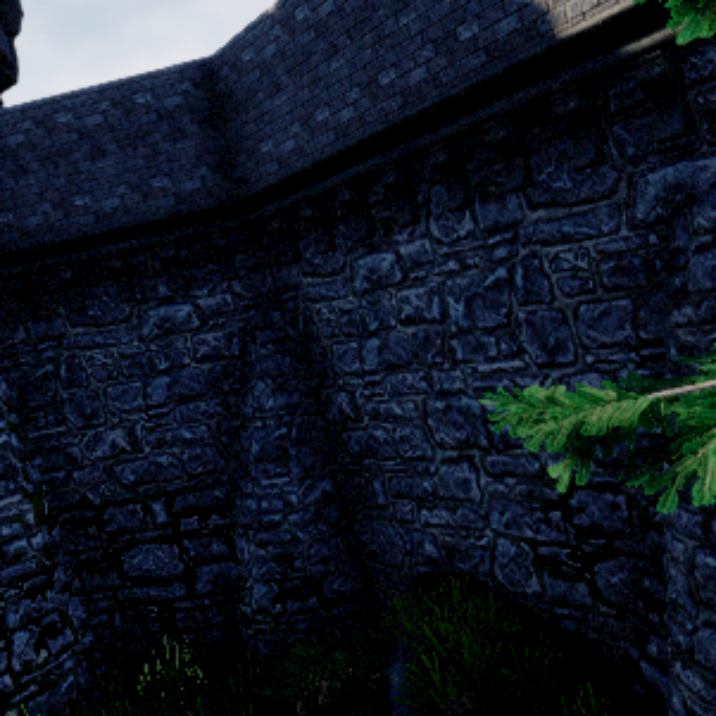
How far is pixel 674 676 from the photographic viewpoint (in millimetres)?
7670

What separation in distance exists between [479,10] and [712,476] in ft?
26.1

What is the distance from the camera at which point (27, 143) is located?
13843 mm

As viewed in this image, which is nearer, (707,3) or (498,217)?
(707,3)

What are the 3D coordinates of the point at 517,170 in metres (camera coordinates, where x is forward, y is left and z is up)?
(9.26, -1.92, 2.27)

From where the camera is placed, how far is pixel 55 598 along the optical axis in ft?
41.7

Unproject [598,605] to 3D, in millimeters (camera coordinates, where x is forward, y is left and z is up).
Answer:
(9681, -3048, -3149)

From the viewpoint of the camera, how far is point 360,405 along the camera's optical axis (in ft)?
41.6

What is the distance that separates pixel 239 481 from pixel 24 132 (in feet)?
24.5

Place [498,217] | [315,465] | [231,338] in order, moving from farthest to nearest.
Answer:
[231,338]
[315,465]
[498,217]

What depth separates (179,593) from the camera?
1465 cm

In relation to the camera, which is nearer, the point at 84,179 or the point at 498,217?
the point at 498,217

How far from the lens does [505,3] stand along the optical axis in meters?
8.56

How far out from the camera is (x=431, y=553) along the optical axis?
39.3 ft

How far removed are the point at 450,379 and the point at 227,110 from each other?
6287mm

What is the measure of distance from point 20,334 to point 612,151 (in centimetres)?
1135

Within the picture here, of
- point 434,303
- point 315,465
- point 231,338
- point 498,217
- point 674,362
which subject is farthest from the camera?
point 231,338

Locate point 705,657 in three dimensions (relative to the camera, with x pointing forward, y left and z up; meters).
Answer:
(7.02, -3.19, -2.76)

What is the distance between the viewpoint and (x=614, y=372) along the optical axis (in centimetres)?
890

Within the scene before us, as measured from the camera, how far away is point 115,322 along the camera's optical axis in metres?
14.4

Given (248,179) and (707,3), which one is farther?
(248,179)

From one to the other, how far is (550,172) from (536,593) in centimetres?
561

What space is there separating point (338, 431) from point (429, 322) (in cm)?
315
